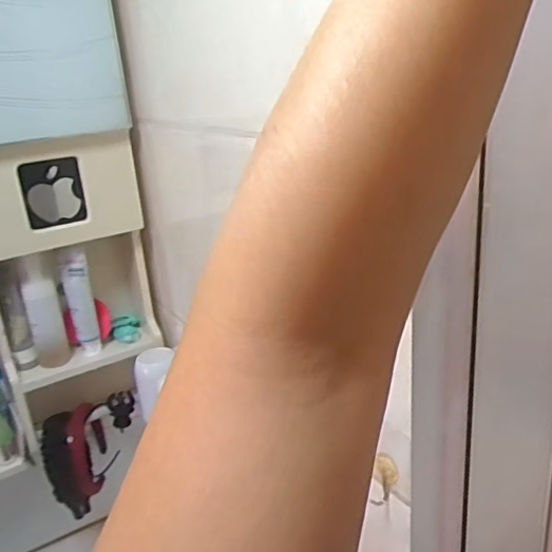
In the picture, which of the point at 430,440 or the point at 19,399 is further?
the point at 19,399

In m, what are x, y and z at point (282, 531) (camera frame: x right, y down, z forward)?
(0.002, 0.066, 0.150)

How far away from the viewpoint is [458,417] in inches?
16.60

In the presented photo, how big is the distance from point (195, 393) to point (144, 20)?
2.489 ft

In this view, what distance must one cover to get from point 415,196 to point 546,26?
0.189m

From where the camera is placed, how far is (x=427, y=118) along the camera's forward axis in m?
0.172

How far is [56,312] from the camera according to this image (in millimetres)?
890

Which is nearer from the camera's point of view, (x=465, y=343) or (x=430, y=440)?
(x=465, y=343)

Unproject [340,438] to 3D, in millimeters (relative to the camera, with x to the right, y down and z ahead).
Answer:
(18, 46, 165)

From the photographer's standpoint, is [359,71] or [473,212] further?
[473,212]

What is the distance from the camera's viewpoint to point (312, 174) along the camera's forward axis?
0.166m

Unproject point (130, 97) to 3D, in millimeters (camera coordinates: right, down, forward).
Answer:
(-202, -247, 817)

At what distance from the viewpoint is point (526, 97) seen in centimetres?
32.6

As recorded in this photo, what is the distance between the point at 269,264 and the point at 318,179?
27 millimetres

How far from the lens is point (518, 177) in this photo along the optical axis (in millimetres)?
341

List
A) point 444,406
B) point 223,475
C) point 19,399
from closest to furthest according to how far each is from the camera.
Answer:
1. point 223,475
2. point 444,406
3. point 19,399

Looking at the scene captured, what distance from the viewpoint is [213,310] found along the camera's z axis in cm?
16.8

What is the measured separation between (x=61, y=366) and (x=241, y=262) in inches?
31.41

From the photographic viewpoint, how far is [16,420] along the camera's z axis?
848 mm

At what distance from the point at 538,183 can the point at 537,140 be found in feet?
0.076

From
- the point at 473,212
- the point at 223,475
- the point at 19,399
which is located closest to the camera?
the point at 223,475

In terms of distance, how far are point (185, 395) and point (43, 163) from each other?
27.59 inches

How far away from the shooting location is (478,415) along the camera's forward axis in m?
0.409
